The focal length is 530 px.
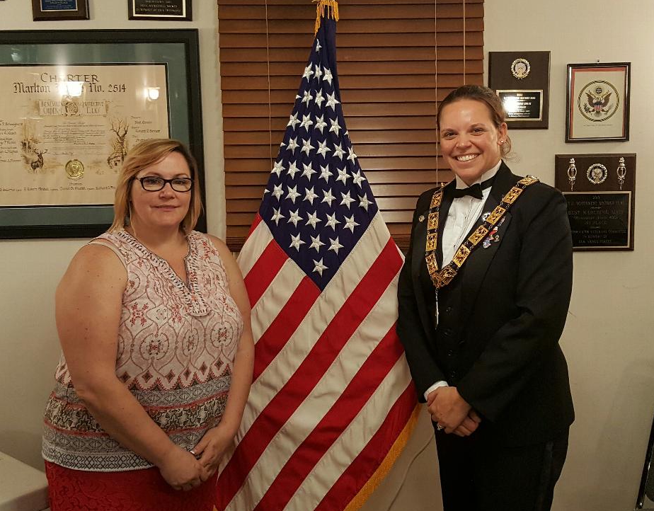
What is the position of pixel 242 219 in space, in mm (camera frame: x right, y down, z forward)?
(-315, -136, 1967)

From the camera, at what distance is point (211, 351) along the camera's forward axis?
1356mm

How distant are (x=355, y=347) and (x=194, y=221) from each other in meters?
0.63

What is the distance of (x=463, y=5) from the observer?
1.90 meters

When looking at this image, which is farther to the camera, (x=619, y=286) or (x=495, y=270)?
(x=619, y=286)

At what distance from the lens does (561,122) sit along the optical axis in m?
1.97

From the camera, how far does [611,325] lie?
2029 mm

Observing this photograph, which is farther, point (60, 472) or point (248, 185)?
point (248, 185)

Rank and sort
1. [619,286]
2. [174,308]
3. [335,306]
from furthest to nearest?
[619,286], [335,306], [174,308]

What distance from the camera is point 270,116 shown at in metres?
1.94

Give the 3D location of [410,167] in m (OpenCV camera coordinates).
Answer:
(0.31, -0.32, 1.95)

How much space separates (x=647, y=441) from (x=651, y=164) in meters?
1.06

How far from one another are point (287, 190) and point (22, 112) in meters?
1.04

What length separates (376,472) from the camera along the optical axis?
164 cm

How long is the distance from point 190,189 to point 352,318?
0.64 metres

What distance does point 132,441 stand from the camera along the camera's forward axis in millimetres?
1263

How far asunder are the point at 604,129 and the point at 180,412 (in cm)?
174

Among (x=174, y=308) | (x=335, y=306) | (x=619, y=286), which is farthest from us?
(x=619, y=286)

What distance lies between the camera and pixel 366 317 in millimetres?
1664

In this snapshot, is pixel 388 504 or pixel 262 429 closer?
pixel 262 429

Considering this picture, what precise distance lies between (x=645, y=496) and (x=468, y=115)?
165 centimetres

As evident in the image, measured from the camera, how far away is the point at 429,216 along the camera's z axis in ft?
5.05

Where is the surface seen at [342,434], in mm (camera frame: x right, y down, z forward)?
(47, 559, 1655)
